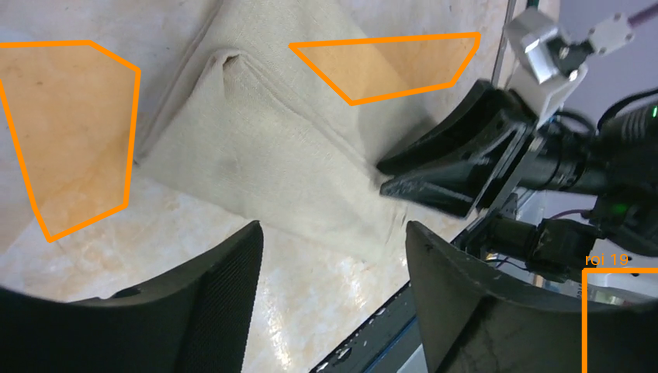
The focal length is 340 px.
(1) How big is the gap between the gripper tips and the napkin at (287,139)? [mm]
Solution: ~118 millimetres
